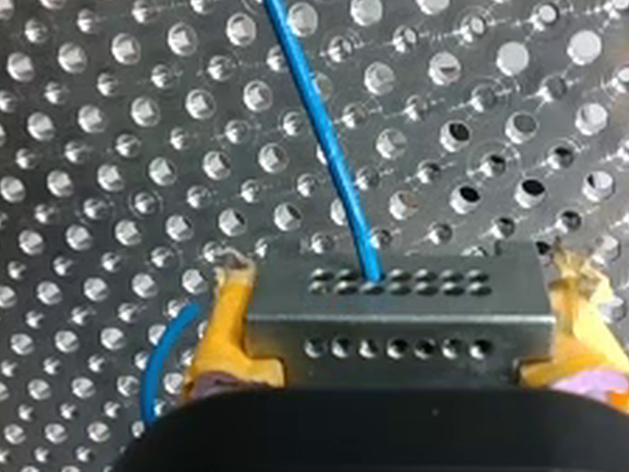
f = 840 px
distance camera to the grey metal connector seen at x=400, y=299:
5 in.
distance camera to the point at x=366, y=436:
3 in.
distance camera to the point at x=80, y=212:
12 in.
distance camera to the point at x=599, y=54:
9 in.
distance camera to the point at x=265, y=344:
5 in.
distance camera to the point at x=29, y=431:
14 in.
